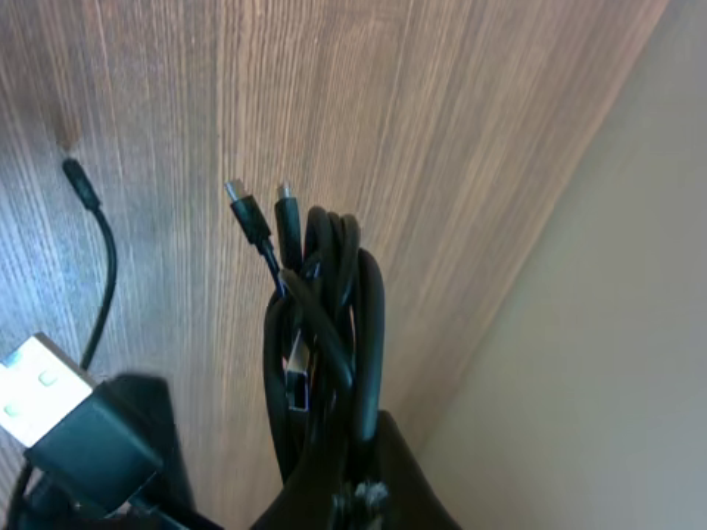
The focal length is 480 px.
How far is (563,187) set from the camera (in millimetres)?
494

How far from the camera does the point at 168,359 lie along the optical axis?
1.055ft

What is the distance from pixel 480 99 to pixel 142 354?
283 millimetres

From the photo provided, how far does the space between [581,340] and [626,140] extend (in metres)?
0.228

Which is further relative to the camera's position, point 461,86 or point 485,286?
point 485,286

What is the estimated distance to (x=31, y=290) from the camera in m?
0.234

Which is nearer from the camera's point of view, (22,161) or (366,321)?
(366,321)

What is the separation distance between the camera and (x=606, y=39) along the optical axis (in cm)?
37.0

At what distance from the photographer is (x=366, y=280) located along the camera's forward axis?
9.5 centimetres

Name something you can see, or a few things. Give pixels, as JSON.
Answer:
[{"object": "cables", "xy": [326, 339]}]

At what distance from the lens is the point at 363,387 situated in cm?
8.7

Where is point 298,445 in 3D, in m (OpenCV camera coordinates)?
(-0.011, 0.036, 0.096)

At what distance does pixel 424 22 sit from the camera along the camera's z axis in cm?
26.4

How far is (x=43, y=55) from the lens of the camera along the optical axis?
0.581 feet

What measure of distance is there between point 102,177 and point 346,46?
136 mm

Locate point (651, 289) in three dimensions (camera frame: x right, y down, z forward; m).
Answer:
(0.296, 0.024, 0.465)

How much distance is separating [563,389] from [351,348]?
0.573 metres
